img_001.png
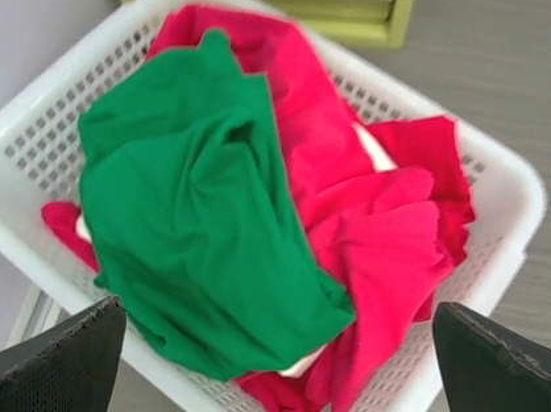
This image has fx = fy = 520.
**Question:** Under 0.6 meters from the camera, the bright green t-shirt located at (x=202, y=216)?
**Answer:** Yes

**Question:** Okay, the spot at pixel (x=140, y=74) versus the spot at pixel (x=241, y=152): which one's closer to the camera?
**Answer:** The spot at pixel (x=241, y=152)

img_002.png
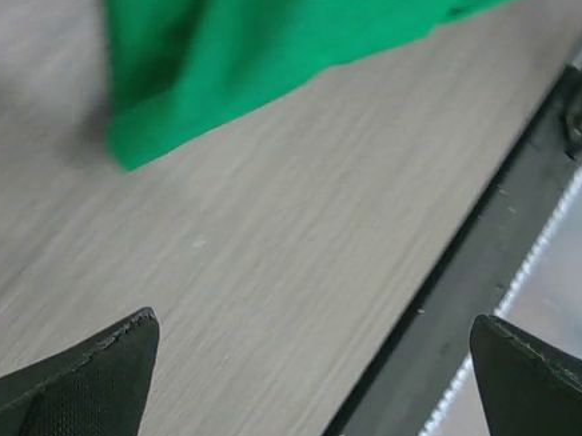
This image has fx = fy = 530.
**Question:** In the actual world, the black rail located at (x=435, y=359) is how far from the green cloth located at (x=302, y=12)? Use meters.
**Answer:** Approximately 0.312 meters

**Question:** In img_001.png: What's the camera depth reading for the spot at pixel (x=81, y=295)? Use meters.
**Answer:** Approximately 0.318 meters

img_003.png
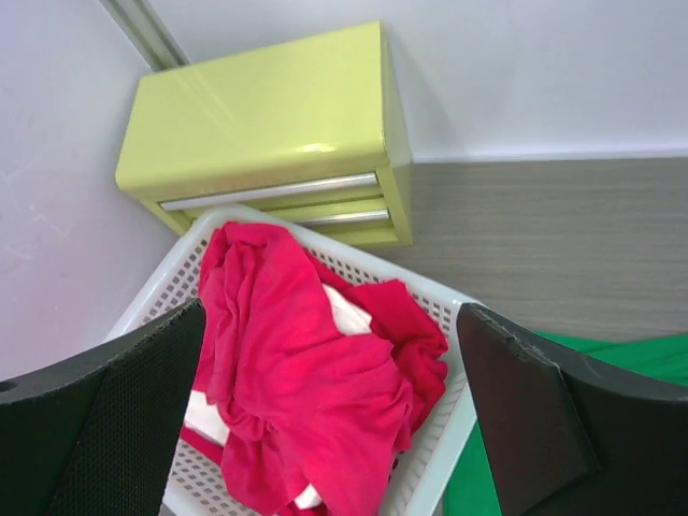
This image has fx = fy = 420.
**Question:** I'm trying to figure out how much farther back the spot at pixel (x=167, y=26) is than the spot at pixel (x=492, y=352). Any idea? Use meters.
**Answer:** Approximately 0.353 meters

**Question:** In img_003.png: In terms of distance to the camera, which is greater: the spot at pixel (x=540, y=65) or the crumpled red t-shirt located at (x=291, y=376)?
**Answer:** The spot at pixel (x=540, y=65)

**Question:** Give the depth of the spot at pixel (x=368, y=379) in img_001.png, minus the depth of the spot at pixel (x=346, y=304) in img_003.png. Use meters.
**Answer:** -0.065 meters

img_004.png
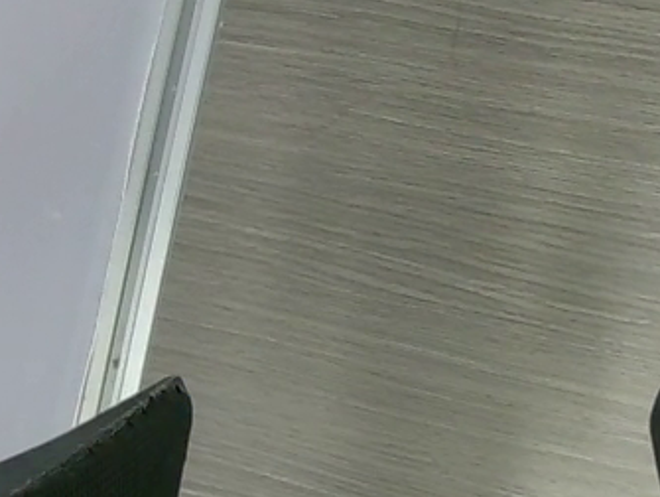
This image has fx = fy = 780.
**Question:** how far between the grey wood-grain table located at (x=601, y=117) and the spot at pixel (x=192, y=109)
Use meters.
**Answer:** Approximately 0.208 meters

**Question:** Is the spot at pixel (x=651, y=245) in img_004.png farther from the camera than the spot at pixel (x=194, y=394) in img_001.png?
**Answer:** Yes

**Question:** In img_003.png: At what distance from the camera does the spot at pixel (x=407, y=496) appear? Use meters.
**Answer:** Approximately 0.311 meters

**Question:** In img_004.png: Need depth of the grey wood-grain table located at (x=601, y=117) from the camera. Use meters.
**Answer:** Approximately 0.348 meters

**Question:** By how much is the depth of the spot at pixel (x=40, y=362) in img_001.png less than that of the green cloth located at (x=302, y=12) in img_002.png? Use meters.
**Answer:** 0.102 meters

